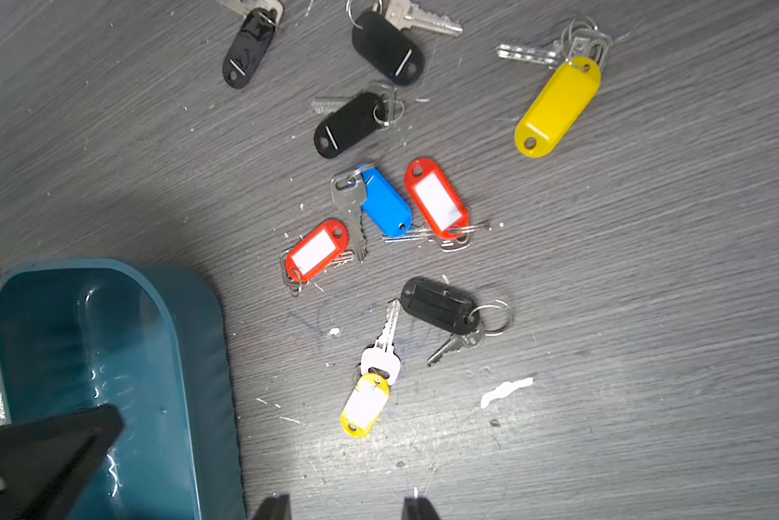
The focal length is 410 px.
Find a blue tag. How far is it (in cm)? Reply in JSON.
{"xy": [384, 206], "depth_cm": 24.9}
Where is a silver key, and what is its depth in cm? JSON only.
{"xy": [404, 14], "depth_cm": 23.4}
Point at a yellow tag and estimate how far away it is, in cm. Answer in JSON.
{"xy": [372, 391], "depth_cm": 27.1}
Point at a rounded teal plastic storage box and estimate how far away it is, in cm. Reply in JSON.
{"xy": [106, 330], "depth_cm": 33.4}
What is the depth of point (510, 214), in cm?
23.2
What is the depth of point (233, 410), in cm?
30.2
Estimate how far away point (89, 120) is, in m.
0.325
